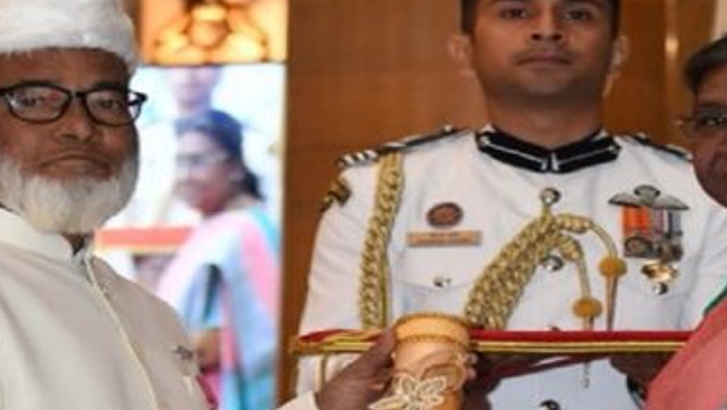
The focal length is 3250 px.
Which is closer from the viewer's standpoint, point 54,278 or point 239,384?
point 54,278

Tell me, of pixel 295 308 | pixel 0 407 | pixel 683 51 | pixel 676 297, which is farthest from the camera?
pixel 683 51

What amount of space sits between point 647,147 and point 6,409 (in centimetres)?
210

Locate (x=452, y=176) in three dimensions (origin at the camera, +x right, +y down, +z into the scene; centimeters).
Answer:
(18, -6, 639)

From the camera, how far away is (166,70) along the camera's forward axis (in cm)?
1367

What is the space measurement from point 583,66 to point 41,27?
1.69 m

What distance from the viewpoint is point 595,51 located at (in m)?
6.33

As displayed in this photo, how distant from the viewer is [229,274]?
539 inches

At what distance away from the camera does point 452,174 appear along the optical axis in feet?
21.0

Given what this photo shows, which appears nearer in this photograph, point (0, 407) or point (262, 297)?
point (0, 407)

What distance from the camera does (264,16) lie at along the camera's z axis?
45.4 ft

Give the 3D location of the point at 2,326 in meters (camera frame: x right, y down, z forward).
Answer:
(-0.52, 0.18, 4.71)

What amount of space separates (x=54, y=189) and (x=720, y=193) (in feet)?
3.39

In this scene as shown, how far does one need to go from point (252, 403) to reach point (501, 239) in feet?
24.0

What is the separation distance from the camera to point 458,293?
6251 millimetres

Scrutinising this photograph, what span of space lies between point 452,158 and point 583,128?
271 mm

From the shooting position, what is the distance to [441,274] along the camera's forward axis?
6267mm

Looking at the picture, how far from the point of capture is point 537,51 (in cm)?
625

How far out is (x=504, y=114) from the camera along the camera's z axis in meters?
6.37

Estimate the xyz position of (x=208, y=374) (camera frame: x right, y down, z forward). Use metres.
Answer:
(-0.64, 0.70, 13.49)

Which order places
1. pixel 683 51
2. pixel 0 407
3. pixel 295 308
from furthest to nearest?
pixel 683 51 → pixel 295 308 → pixel 0 407

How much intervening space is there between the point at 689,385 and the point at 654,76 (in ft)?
15.5

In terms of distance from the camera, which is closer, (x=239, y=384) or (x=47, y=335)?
(x=47, y=335)
